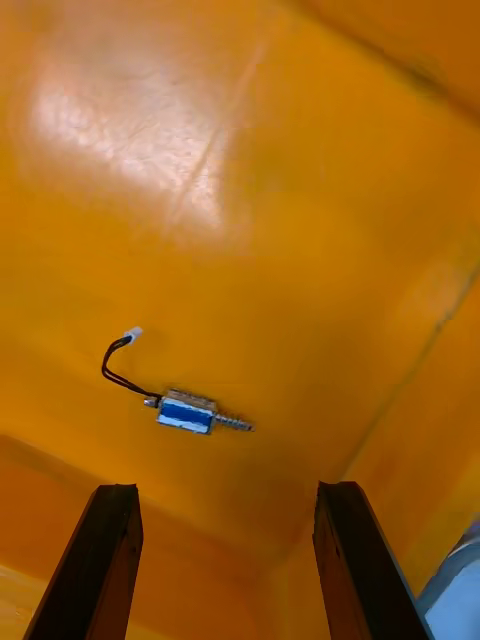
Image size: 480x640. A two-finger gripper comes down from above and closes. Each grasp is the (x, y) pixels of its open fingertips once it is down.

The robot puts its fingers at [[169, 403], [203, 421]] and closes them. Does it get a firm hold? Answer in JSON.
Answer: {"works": false, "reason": "too_narrow"}

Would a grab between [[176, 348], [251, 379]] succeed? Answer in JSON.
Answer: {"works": false, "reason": "misses"}

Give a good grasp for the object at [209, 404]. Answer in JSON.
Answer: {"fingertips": [[180, 438], [196, 375]]}

